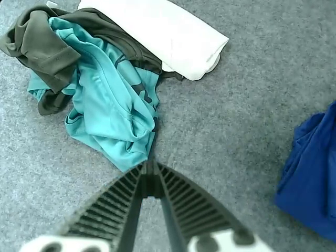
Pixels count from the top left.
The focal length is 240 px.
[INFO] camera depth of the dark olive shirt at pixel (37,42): 246 mm
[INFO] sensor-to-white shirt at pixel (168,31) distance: 310 mm
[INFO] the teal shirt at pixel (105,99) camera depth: 305 mm
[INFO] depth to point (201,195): 99 mm
